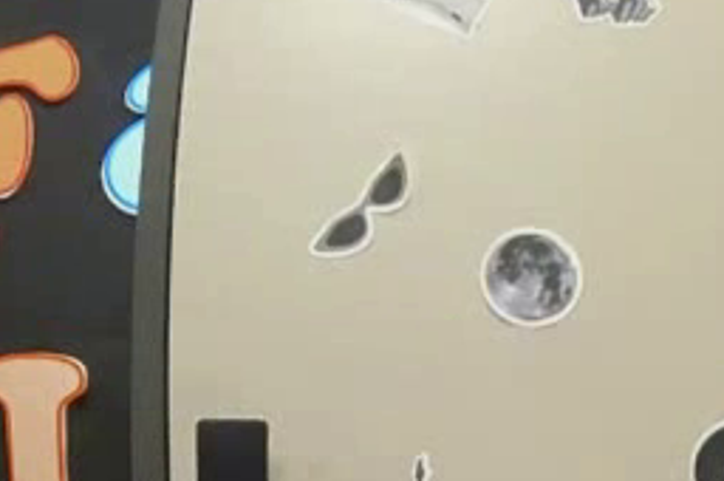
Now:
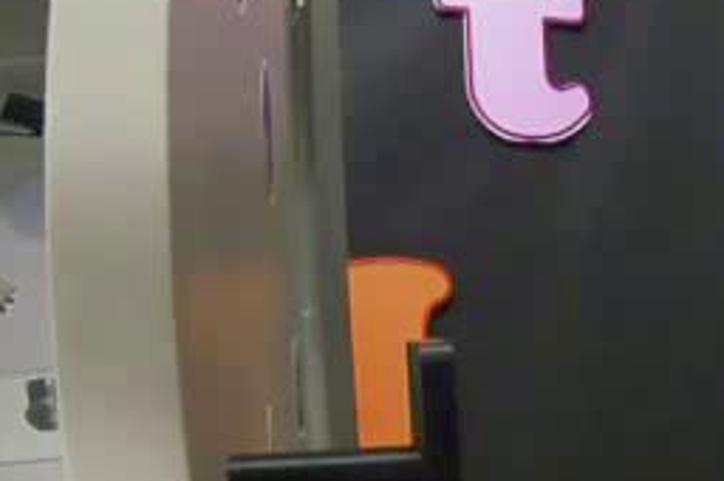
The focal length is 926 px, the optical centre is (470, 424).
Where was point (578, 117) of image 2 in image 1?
out of view
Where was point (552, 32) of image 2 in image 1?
out of view
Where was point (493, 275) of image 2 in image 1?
out of view
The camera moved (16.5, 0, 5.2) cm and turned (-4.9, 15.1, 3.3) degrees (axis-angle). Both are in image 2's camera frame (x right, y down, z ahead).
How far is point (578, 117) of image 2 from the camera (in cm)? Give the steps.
Match in image 1: out of view, so can't triangulate
Estimated depth: about 104.3 cm
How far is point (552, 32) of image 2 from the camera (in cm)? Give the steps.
Match in image 1: out of view, so can't triangulate
Estimated depth: about 102.4 cm
